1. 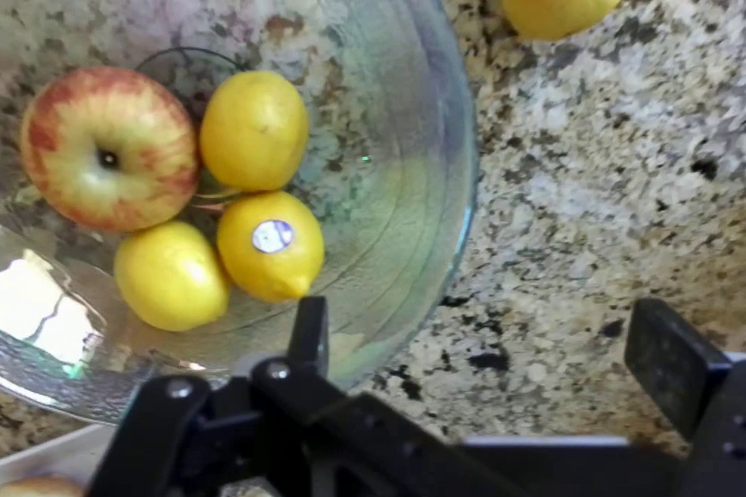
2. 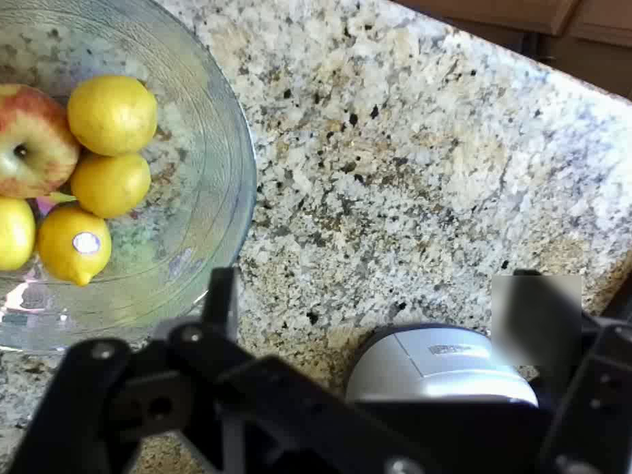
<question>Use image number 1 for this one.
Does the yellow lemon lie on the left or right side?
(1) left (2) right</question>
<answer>(1)</answer>
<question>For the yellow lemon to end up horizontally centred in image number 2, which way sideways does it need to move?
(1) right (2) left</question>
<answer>(1)</answer>
